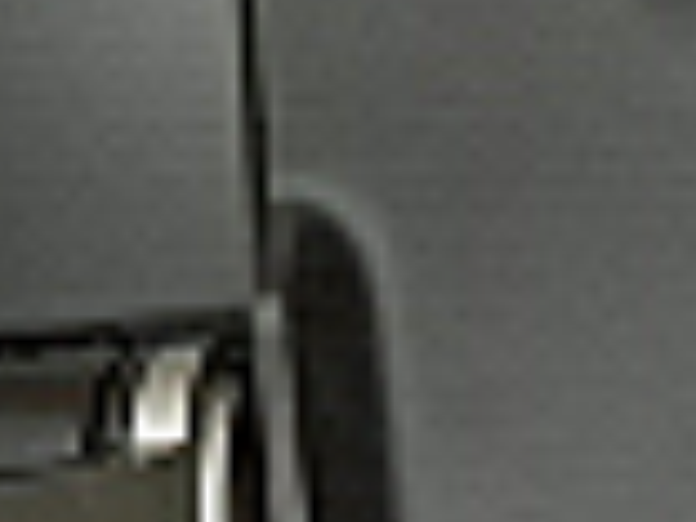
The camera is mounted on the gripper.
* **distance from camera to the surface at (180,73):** 471 millimeters
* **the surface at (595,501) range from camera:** 390 millimeters
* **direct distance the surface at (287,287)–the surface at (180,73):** 110 millimeters
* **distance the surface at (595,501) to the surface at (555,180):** 102 millimeters
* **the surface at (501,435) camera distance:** 398 millimeters
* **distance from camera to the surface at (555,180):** 411 millimeters
